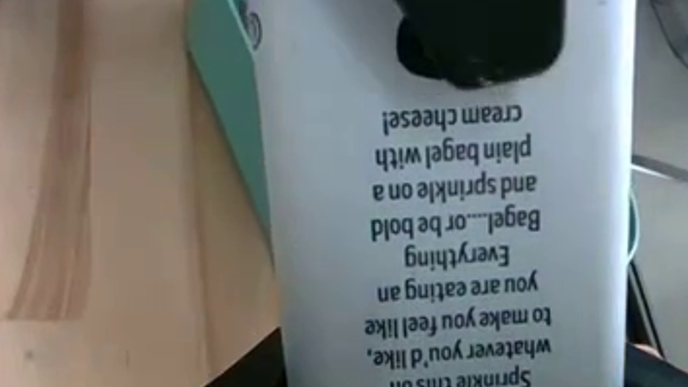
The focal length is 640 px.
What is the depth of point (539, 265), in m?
0.073
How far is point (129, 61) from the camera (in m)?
0.354
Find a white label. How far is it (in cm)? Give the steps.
Position in the image: (447, 189)
Edges: (273, 229), (627, 218)
Span in pixels = √((627 - 273)² + (229 - 218)²) = 354 px
Actual span ≈ 4.0 cm
Distance = focal length × actual span / span in pixels = 640 × 4.0 / 354 = 7.2 cm
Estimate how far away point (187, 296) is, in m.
0.321
